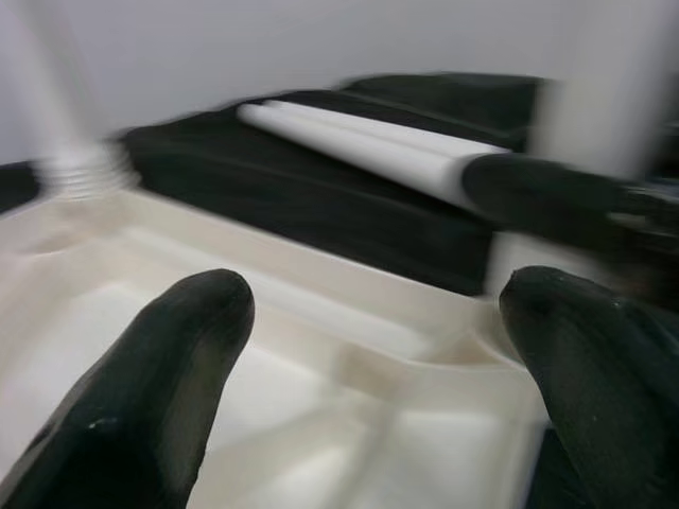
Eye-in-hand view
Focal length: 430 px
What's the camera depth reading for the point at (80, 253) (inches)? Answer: around 11.1 inches
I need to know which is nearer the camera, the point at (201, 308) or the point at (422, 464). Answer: the point at (201, 308)
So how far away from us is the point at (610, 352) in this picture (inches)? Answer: around 2.6 inches
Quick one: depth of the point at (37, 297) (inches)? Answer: around 9.9 inches
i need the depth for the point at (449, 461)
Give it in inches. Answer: around 6.6 inches
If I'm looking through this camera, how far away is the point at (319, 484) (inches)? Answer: around 6.5 inches
